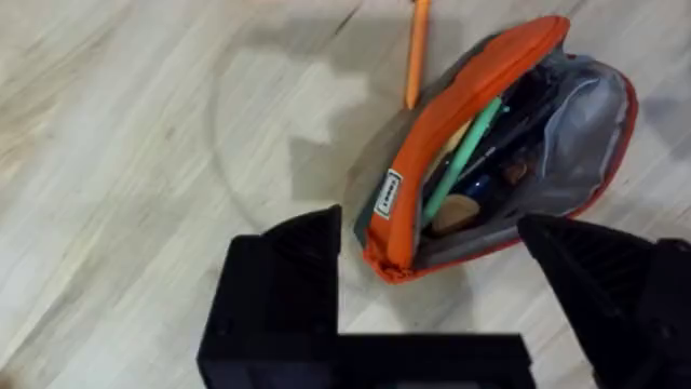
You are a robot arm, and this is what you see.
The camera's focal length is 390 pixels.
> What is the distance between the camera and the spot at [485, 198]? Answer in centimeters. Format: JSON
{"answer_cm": 32}
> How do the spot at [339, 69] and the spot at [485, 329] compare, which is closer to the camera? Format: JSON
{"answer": "spot at [339, 69]"}
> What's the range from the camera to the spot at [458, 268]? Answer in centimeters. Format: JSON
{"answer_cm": 37}
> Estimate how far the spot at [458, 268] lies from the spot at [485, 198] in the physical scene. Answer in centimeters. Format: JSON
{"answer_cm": 8}
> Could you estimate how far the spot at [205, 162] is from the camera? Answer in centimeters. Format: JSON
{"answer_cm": 34}
